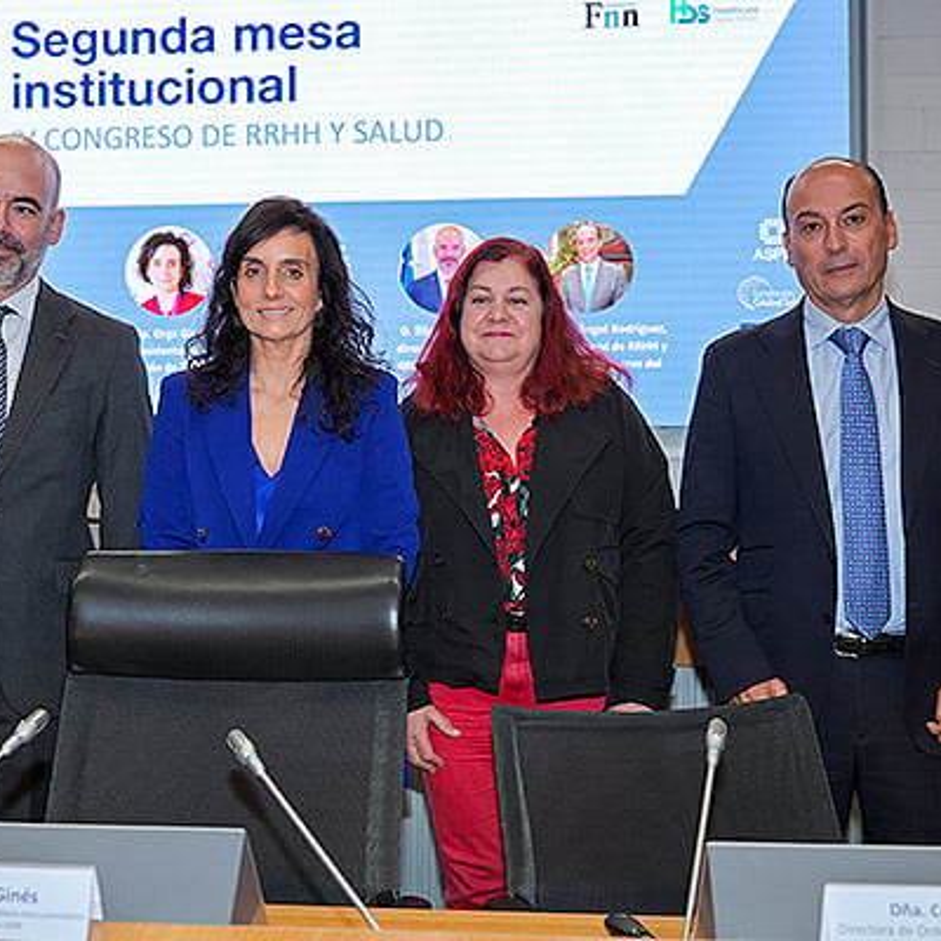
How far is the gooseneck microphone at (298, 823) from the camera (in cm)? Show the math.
Edge pixels: (231, 729), (372, 929)
Actual size parallel to the image plane: about 24.5 cm
Size in pixels = sqrt((372 - 231)^2 + (929 - 729)^2) = 245 px
Focal length: about 1470 px
Distance from the camera = focal length * actual size / size in pixels = 1470 * 24.5 / 245 = 147.0 cm
